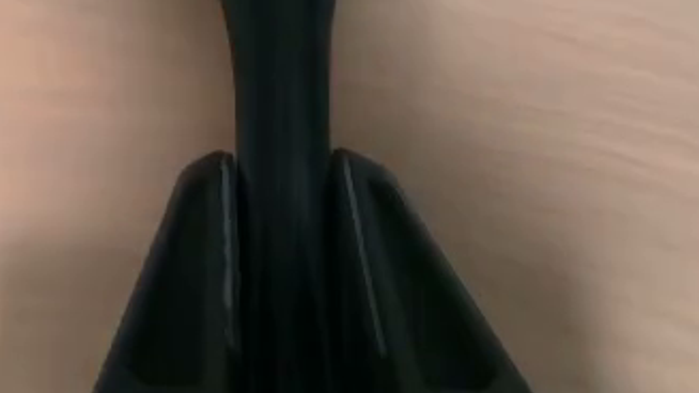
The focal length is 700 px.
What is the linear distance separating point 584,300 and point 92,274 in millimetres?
97

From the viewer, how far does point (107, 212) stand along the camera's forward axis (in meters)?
0.14

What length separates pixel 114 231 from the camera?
0.14 metres

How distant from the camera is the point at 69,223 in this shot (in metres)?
0.14

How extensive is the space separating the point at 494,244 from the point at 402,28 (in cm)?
5.6

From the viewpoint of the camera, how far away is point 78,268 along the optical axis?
131mm

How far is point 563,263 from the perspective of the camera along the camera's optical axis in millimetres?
151

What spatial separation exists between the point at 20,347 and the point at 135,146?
0.152 ft

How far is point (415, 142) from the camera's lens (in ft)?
0.51

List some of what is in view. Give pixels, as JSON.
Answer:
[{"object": "black handle", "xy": [274, 48]}]

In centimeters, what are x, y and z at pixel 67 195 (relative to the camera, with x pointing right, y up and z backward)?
(-5.8, 0.0, -13.7)

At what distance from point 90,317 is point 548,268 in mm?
92

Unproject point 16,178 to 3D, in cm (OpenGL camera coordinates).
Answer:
(-6.9, 0.4, -13.6)

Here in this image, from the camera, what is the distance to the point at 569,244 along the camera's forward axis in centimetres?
15.4

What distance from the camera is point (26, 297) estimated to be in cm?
12.7
